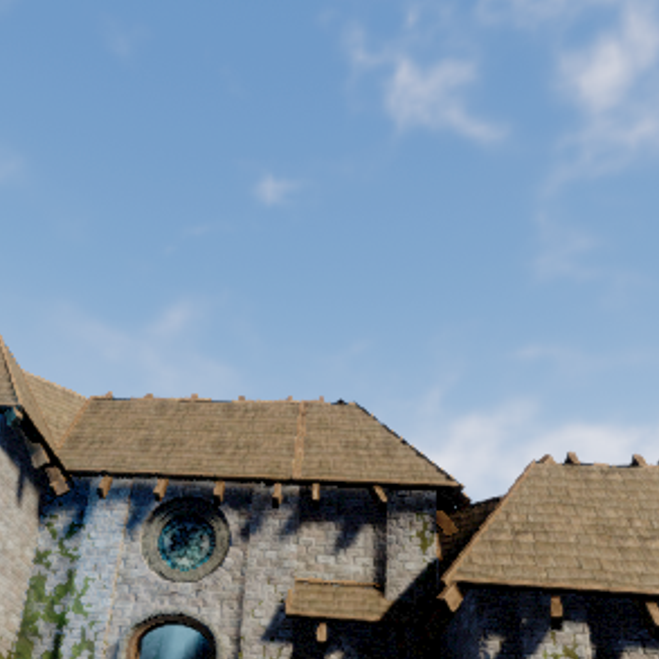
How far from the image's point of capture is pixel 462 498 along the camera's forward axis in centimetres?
1544

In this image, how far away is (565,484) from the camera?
47.2 ft

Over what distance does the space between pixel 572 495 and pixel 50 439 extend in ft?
36.9

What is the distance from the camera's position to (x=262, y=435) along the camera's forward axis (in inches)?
688

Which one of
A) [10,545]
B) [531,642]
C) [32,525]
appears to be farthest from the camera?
[32,525]

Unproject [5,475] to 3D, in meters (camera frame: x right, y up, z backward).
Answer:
(-6.65, -2.97, -13.61)

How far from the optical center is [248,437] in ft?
57.0

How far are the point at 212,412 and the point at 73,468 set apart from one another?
165 inches

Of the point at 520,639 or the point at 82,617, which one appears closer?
the point at 520,639

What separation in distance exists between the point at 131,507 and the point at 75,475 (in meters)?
1.61

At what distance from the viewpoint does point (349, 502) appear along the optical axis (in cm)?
1595

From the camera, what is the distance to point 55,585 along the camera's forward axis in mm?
14486

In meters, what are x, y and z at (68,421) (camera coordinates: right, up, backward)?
(-6.79, -2.38, -17.75)

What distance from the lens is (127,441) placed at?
668 inches

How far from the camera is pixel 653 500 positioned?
1402cm

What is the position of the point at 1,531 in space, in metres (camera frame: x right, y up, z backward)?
(-6.67, -4.09, -13.28)

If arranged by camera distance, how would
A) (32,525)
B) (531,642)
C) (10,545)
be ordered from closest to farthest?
(531,642) → (10,545) → (32,525)

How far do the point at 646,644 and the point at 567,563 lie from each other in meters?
1.58

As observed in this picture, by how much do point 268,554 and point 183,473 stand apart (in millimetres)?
2644

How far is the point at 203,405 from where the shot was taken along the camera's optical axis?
1892 cm

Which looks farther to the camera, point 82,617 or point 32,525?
point 32,525

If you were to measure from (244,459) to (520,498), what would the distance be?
5.97m

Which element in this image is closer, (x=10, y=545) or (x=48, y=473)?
(x=10, y=545)
